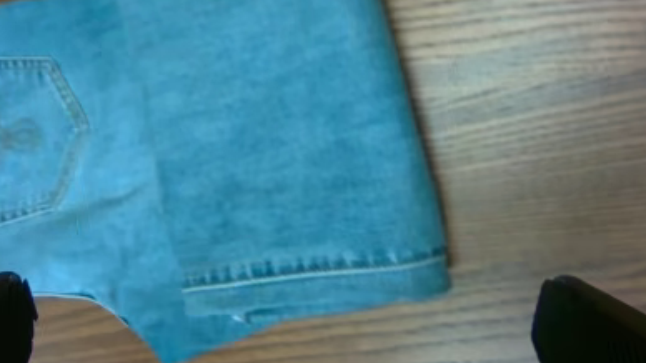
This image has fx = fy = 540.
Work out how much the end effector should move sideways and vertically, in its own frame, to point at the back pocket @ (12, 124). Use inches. Left 8.0in, down 4.2in.
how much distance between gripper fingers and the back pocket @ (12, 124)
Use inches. About 14.5in.
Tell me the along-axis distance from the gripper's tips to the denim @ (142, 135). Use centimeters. About 24.1cm.
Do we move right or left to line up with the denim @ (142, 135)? Left.
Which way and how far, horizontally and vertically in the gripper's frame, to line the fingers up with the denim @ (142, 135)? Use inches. Left 3.7in, down 3.7in.
